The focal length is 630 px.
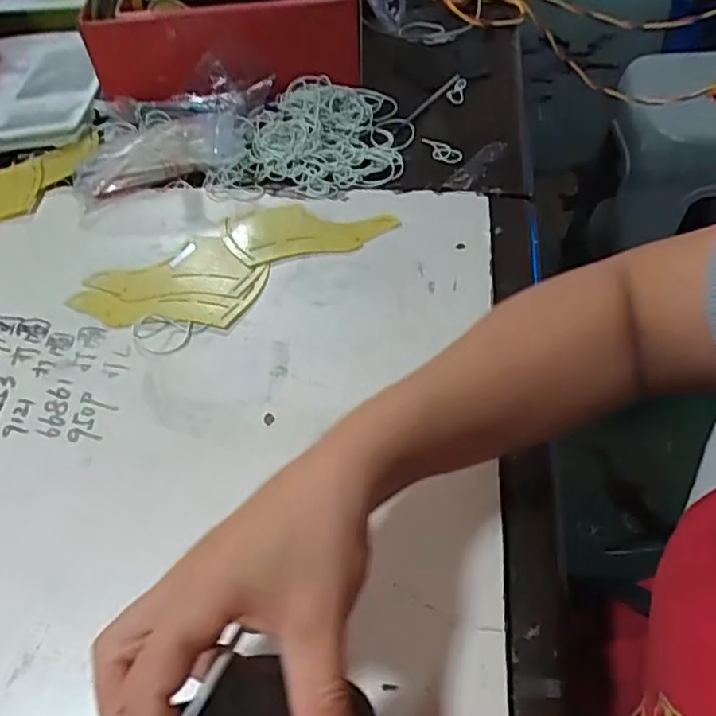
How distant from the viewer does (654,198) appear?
46.13 inches

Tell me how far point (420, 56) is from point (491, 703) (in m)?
0.708

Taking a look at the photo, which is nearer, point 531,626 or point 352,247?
point 531,626

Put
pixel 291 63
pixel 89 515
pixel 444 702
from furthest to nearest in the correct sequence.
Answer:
1. pixel 291 63
2. pixel 89 515
3. pixel 444 702

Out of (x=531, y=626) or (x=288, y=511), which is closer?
(x=288, y=511)

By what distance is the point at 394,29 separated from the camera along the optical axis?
74.6 cm

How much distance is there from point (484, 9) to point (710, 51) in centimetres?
78.2

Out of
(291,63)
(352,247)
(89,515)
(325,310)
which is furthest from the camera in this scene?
(291,63)

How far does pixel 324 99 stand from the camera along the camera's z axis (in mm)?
634

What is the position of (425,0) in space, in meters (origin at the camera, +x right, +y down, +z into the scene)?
(0.084, -0.447, 0.789)

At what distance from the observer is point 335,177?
1.921 ft

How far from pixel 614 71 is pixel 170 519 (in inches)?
83.40

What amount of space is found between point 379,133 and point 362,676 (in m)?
0.497

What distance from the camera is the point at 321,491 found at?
0.857 feet

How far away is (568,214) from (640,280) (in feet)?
4.601

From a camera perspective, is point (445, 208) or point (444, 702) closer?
point (444, 702)

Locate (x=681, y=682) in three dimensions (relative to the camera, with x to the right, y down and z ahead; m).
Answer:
(0.110, 0.110, 0.215)

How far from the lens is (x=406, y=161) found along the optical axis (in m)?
0.594

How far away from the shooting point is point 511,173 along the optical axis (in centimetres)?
58.0

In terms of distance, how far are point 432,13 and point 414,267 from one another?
45.3 cm

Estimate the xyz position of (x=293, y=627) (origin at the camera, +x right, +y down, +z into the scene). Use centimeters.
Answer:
(-2.5, 10.3, 24.1)

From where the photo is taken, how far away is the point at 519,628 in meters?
0.341

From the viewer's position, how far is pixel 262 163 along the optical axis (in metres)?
0.600
